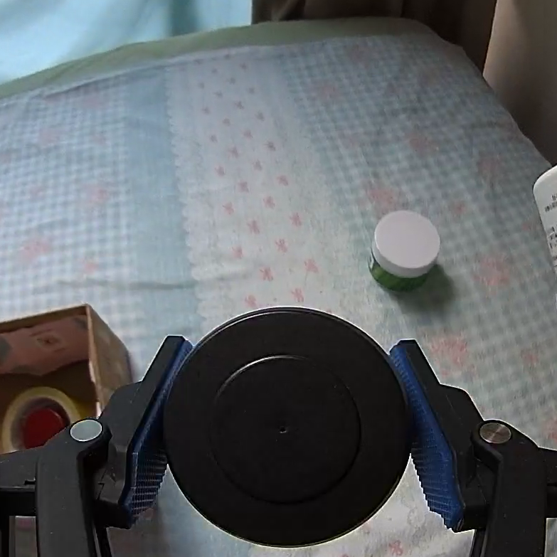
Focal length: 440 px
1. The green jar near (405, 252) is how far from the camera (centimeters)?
42.2 centimeters
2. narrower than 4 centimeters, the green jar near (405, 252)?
No
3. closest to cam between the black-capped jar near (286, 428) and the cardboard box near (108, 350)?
The black-capped jar
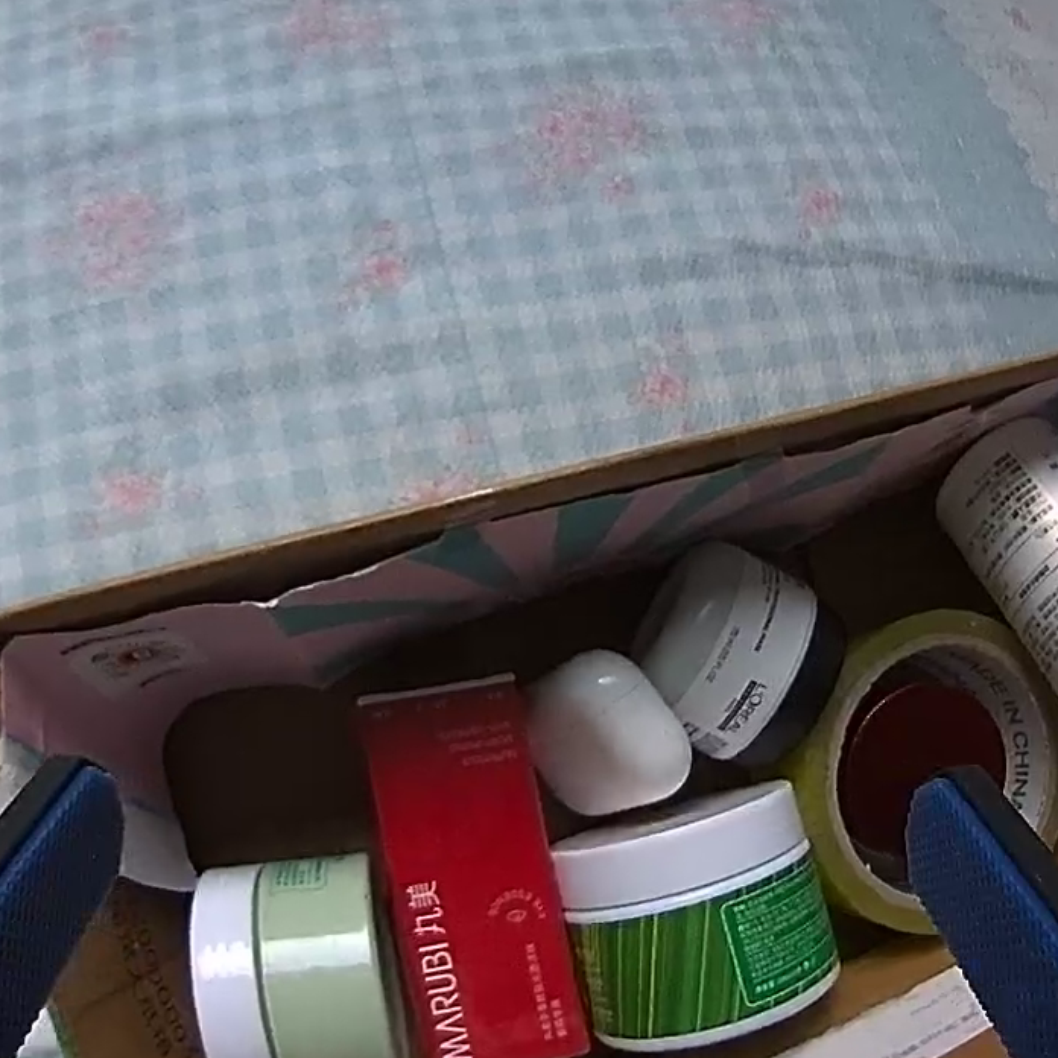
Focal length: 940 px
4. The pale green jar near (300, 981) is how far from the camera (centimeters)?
18.1 centimeters
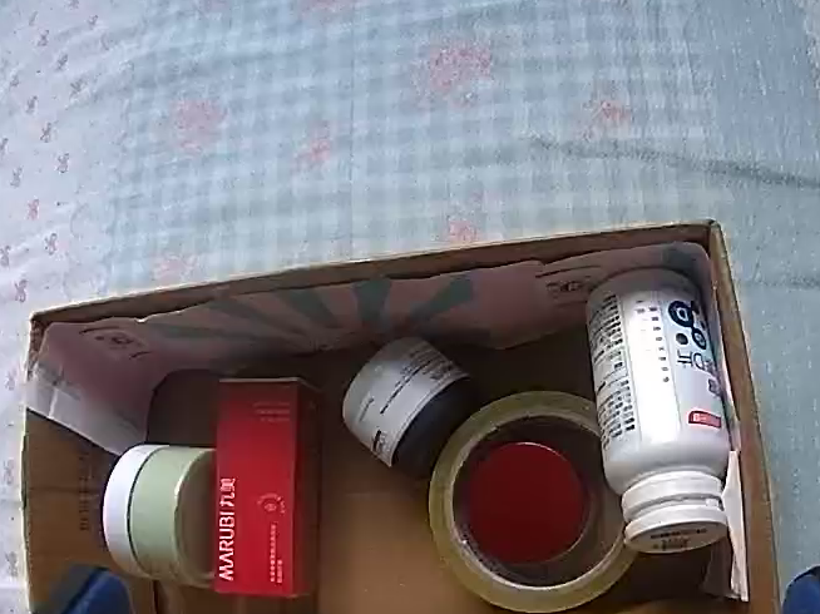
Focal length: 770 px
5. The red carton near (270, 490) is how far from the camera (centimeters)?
34.8 centimeters
